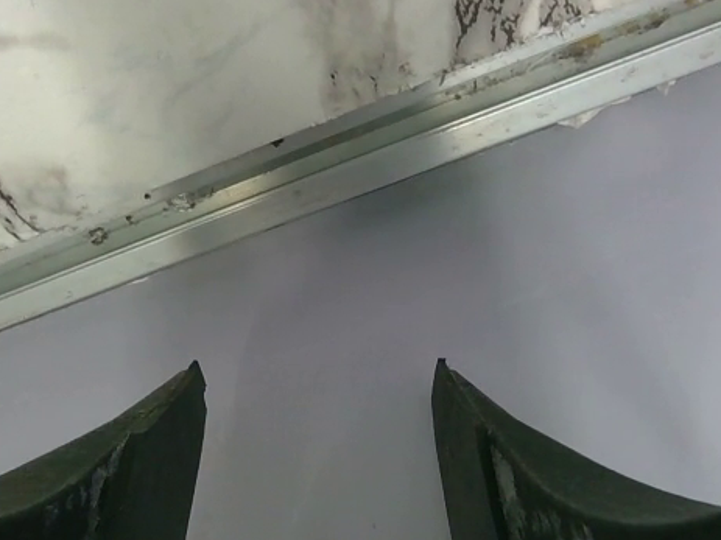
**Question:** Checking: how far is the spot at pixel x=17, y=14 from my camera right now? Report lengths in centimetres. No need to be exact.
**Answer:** 10 cm

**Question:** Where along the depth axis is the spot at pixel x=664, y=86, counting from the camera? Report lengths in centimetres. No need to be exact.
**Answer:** 15 cm

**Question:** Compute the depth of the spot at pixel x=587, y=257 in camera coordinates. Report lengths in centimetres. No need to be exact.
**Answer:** 15 cm

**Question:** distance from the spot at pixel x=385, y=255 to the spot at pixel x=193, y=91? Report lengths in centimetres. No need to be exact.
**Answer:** 7 cm

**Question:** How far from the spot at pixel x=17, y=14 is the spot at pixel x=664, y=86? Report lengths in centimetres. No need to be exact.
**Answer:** 14 cm

